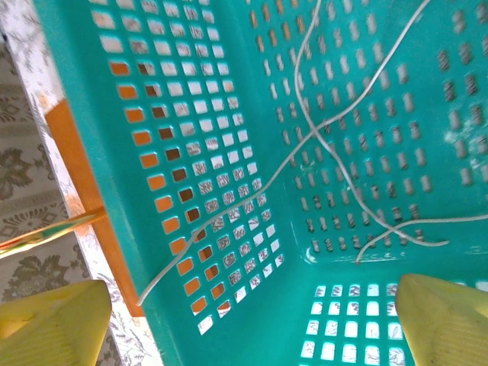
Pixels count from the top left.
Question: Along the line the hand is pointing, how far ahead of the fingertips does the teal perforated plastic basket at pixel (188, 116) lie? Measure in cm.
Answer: Around 8.6 cm to go.

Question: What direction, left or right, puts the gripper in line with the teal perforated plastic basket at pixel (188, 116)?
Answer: Looks like left.

